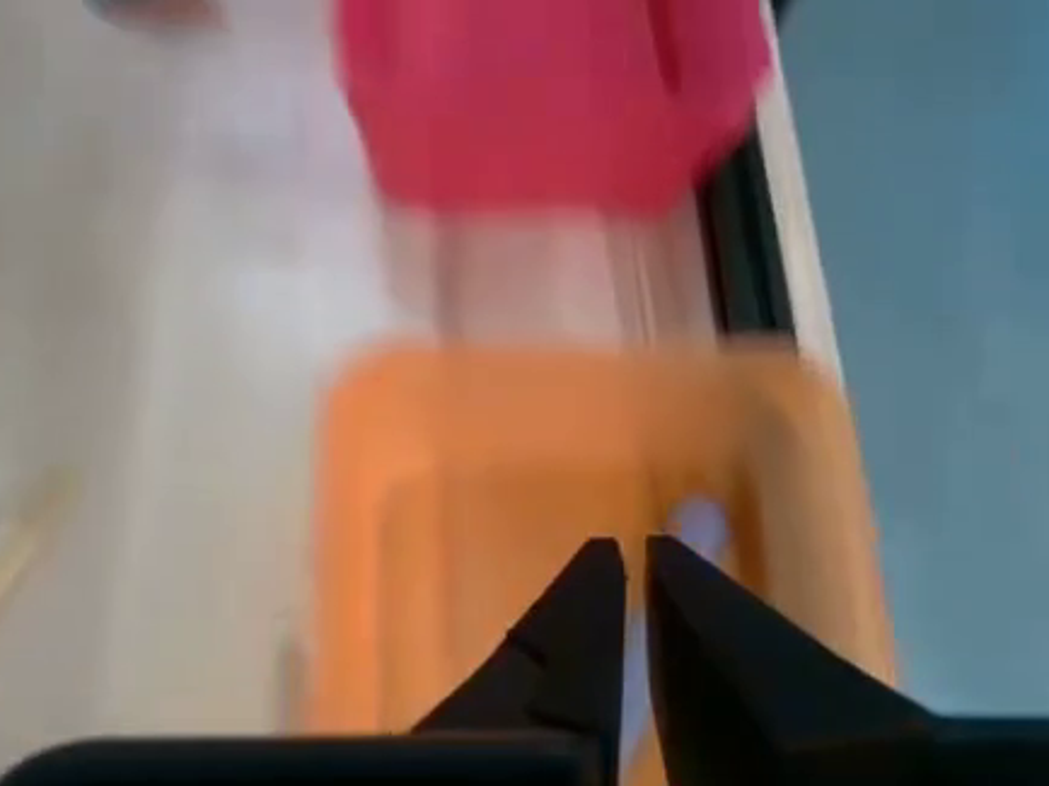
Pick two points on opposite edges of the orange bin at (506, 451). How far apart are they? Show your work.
Real size ≈ 15.2 cm
Edge pixels: (319, 546), (865, 492)
Apparent size = √((865 - 319)² + (546 - 492)²) = 549 px
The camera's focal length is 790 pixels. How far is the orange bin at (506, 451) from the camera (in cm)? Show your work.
Depth = focal length · real size / apparent size = 790 · 15.2 / 549 = 21.9 cm
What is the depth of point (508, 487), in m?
0.243
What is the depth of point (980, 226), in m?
1.433
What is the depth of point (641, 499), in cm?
24.8
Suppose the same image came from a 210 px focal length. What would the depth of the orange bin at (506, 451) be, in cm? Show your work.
Depth = focal length · real size / apparent size = 210 · 15.2 / 549 = 5.8 cm
